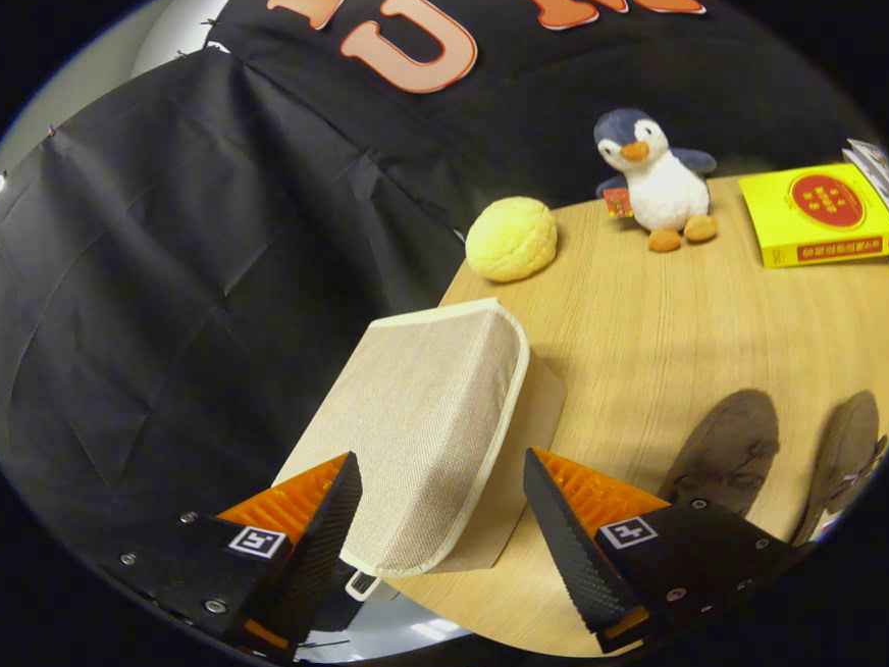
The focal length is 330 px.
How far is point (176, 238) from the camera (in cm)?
59.5
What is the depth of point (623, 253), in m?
0.447
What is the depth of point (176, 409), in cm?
55.9
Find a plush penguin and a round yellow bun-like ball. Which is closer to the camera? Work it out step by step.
Plush penguin: at (667, 188), depth ≈ 34.2 cm
Round yellow bun-like ball: at (513, 232), depth ≈ 50.4 cm
Compare the depths: 34.2 < 50.4
Answer: plush penguin
